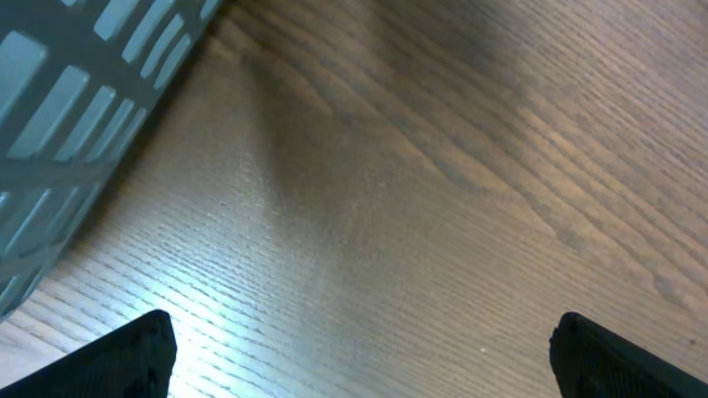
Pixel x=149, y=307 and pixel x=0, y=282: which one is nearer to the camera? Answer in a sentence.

That's pixel x=0, y=282.

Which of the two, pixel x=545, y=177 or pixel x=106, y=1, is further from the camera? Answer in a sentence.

Pixel x=545, y=177 is further.

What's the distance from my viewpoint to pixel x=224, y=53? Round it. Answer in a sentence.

The camera is 22cm from pixel x=224, y=53.

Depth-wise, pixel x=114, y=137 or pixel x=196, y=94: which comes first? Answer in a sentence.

I'd say pixel x=114, y=137.

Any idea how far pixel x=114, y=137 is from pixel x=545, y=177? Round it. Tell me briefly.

Looks like 24cm.

